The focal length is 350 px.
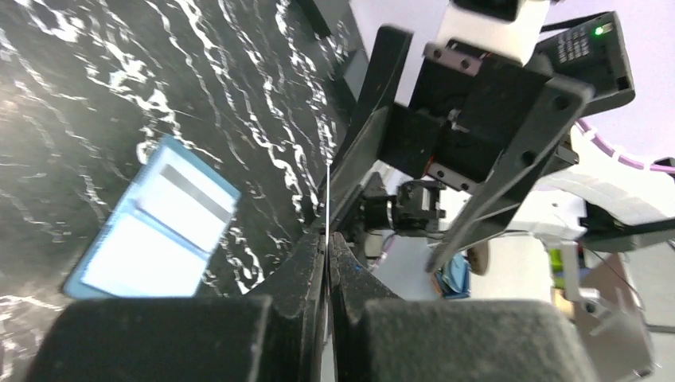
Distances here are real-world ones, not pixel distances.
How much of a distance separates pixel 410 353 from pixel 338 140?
57.4 cm

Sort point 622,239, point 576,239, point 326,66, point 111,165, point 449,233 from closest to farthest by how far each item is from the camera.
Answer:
point 449,233 → point 111,165 → point 622,239 → point 576,239 → point 326,66

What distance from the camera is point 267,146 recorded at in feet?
1.471

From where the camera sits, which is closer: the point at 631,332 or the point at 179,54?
the point at 179,54

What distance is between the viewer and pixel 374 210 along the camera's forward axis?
608 mm

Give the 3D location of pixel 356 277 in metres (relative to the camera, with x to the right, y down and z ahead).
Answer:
(0.007, 0.022, 0.090)

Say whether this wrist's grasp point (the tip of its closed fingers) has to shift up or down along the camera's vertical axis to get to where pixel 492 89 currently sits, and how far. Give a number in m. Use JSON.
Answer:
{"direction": "up", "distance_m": 0.083}

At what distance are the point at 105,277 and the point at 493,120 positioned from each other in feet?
1.007

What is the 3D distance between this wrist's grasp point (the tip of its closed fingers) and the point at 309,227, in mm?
361

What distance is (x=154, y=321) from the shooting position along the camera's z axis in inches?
1.25

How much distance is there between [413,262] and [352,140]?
0.662 m

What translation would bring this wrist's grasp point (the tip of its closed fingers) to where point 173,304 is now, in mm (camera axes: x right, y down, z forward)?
(-13, -7, -116)

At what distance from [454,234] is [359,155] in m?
0.079

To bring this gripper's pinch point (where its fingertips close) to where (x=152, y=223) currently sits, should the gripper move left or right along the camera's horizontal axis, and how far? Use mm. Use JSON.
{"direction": "left", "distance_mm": 156}

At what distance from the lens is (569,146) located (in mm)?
332

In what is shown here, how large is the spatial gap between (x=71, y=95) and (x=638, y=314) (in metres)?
0.981

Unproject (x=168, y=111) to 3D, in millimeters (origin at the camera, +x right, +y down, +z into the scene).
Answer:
(-160, -82, 335)

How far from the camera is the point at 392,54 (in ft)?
0.716

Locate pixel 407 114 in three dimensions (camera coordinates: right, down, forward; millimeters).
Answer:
(54, -56, 244)

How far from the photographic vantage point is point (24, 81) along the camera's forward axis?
0.799ft

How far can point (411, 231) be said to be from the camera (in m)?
0.565

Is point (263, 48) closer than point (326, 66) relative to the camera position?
Yes

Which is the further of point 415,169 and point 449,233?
point 415,169

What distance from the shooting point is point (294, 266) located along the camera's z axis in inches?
3.90

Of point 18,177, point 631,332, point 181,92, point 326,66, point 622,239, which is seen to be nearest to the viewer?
point 18,177

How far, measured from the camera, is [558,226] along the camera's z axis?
0.467m

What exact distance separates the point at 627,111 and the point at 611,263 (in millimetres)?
420
